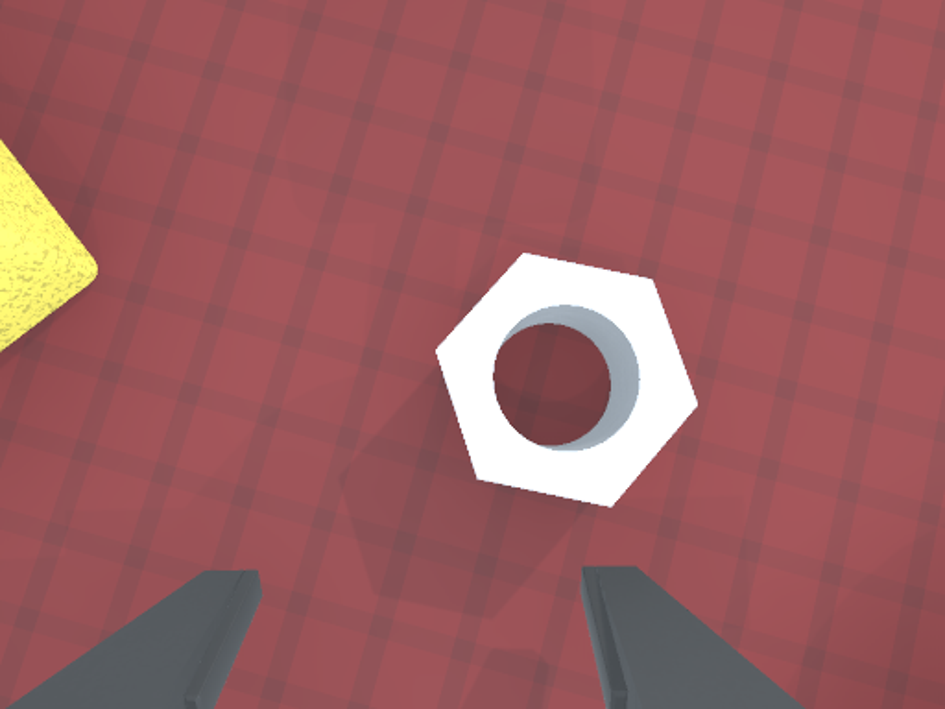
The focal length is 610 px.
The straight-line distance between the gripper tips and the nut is five centimetres.
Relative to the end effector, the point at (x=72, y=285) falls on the left.
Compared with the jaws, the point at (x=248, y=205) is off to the left.
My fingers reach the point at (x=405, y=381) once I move zero centimetres to the left, two centimetres up and three centimetres forward.
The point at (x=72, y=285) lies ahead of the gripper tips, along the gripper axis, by three centimetres.
